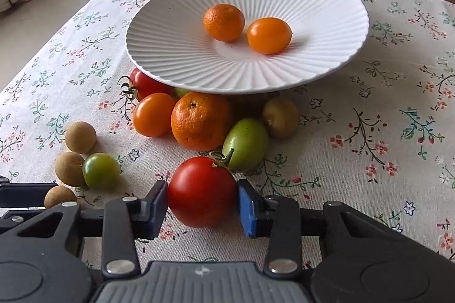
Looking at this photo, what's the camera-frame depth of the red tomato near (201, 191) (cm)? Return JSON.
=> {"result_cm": 12.1}
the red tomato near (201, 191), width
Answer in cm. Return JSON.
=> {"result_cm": 3.3}
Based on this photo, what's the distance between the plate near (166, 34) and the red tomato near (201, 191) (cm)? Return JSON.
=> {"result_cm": 16.9}
